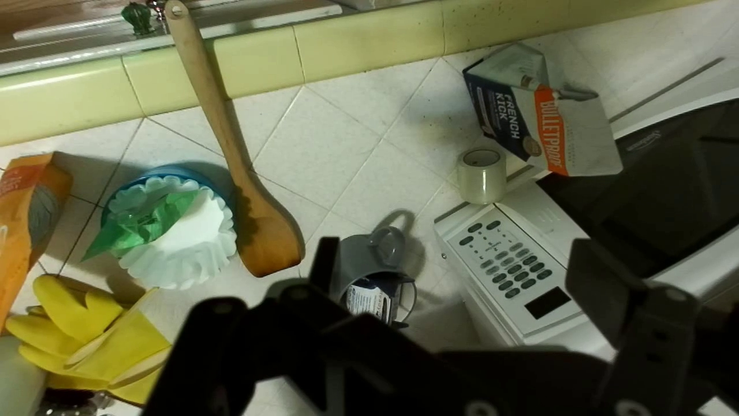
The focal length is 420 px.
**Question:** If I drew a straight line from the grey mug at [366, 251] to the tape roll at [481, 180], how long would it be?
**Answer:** 16.0 centimetres.

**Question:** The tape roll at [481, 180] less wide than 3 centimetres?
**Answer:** No.

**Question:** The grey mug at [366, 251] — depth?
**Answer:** 50.1 centimetres.

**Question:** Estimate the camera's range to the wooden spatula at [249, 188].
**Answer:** 45.4 centimetres.

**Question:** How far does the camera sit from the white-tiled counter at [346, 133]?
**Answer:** 46.7 centimetres.

